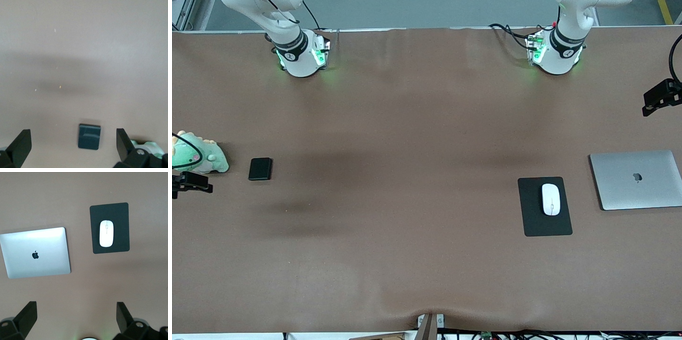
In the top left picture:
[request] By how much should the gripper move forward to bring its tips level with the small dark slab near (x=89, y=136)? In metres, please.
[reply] About 0.31 metres.
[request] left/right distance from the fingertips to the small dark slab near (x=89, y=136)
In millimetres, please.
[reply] Probably 34 millimetres to the right.
